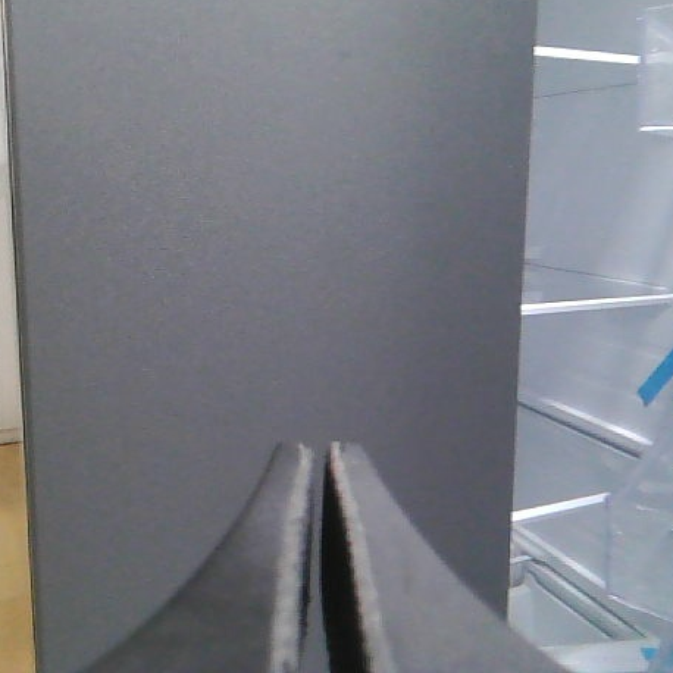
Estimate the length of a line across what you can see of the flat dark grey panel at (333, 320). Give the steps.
Actual span ≈ 43.3 cm
Edges: (21, 320), (519, 320)
Span in the image = 519 - 21 = 498 px
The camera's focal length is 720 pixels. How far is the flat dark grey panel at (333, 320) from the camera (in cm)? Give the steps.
Depth = focal length * actual span / span in the image = 720 * 43.3 / 498 = 62.6 cm
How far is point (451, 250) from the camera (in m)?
0.640
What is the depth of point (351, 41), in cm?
57.8
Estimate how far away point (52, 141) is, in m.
0.495
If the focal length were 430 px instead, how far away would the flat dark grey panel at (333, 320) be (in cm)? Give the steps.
Depth = focal length * actual span / span in the image = 430 * 43.3 / 498 = 37.4 cm
